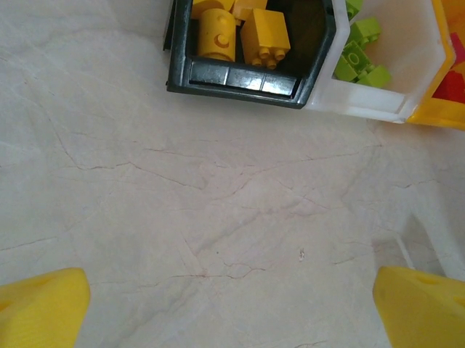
Prompt: Tap the small lime green lego at (365, 30) on its right side, camera view. Does the small lime green lego at (365, 30) end up farther or closer, relative to the yellow-orange lego at (264, 32)?
Response: closer

Prompt: To list the small lime green lego at (365, 30) ahead of the yellow-orange lego at (264, 32) when naming things across the image from one edge to the other, which edge, right or left, do you begin at?
Response: right

